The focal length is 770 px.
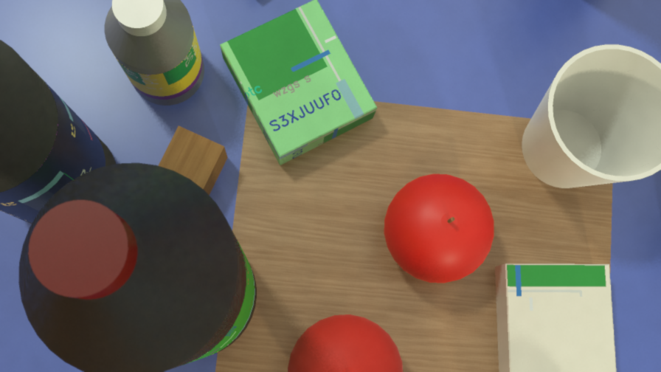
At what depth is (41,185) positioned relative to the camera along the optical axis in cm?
42.0

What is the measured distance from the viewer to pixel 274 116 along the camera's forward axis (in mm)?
537

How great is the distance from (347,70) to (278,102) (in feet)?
0.178

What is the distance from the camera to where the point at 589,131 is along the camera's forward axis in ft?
1.890

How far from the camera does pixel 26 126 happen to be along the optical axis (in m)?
0.365

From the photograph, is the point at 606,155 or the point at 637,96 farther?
the point at 606,155

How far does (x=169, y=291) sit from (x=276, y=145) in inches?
10.49

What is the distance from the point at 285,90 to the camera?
541mm

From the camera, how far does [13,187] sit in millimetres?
398

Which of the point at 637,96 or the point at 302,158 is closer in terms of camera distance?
the point at 637,96

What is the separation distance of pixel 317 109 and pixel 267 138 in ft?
0.139

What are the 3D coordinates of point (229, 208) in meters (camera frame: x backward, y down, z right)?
(-0.554, 0.016, -0.073)

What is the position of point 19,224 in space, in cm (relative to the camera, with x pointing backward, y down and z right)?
(-54.3, 2.7, -22.0)

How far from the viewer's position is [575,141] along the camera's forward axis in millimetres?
574

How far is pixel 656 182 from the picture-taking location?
1.892 feet

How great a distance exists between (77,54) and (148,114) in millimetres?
70

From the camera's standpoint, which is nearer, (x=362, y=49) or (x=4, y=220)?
(x=4, y=220)
